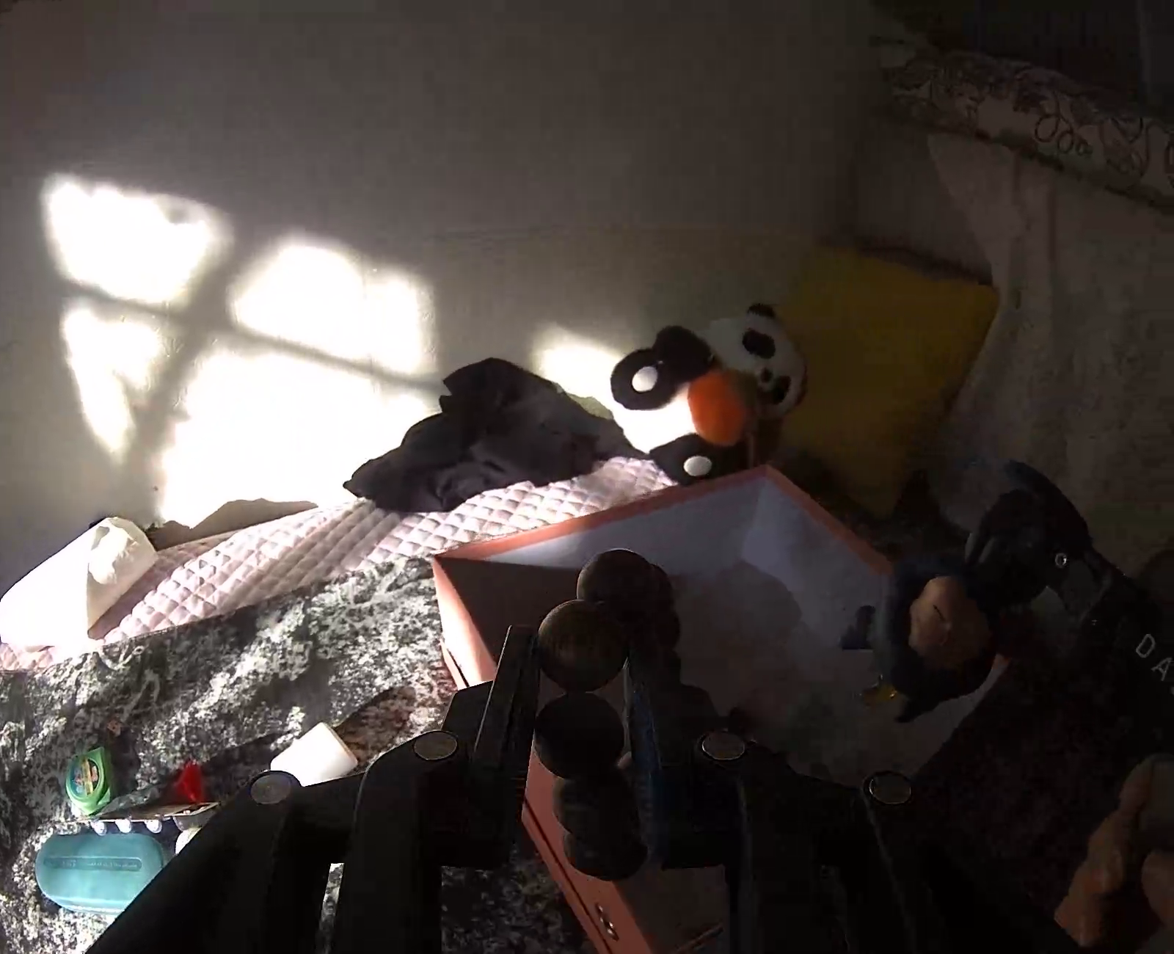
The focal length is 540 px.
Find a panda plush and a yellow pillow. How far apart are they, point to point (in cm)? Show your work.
Panda plush: at (704, 396), depth ≈ 63.1 cm
Yellow pillow: at (888, 374), depth ≈ 63.5 cm
Difference in the image plane ≈ 27.5 cm
Depth difference = 63.5 − 63.1 = 0.4 cm
Total distance = √(difference in the image plane² + depth difference²) = √(27.5² + 0.4²) = 27.5 cm
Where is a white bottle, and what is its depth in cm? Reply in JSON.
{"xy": [316, 752], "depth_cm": 32.1}
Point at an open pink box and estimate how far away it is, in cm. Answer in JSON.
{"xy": [660, 514], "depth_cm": 45.6}
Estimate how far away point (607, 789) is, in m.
0.110
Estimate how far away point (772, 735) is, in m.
0.377
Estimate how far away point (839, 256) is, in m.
0.741
